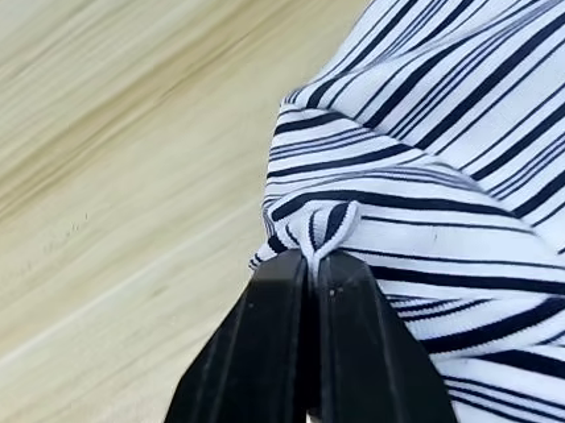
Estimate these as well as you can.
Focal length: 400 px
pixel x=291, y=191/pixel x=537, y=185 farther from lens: pixel x=291, y=191
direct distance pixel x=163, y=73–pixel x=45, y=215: 10.0 cm
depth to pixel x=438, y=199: 11.7 cm
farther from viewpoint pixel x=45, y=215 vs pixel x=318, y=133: pixel x=45, y=215
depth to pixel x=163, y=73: 23.7 cm
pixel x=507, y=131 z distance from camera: 12.1 cm
